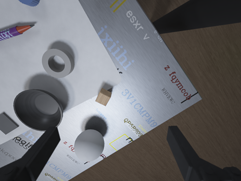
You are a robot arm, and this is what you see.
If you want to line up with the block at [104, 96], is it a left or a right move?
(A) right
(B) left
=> B
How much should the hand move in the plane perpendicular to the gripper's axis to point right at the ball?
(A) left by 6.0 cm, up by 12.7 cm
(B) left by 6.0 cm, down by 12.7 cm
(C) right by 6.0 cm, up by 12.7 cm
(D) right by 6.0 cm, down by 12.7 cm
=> B
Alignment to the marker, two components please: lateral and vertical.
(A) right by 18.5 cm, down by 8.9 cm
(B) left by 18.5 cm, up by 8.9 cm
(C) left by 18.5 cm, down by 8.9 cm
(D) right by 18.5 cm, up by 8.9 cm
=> B
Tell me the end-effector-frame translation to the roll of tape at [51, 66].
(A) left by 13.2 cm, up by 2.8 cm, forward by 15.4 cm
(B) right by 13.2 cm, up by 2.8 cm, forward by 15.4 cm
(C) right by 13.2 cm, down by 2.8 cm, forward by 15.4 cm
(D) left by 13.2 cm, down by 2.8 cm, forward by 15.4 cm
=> A
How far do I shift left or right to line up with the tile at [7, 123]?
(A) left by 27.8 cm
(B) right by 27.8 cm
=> A
